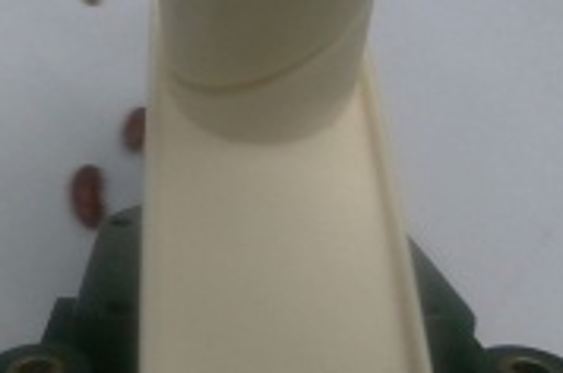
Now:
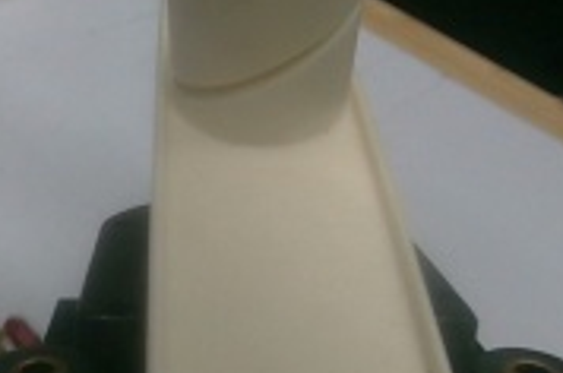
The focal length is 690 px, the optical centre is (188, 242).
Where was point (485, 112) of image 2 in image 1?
out of view
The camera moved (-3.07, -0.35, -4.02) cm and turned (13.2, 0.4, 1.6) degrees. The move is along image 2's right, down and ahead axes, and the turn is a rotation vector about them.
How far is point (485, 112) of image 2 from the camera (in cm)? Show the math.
Match in image 1: out of view, so can't triangulate
Depth by eye ≈ 35.2 cm
